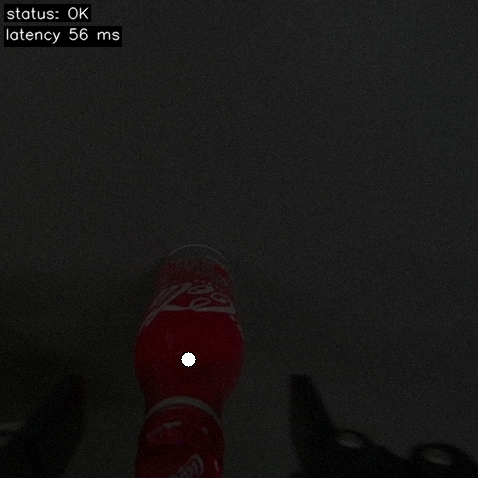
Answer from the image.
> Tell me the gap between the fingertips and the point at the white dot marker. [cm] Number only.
2.1
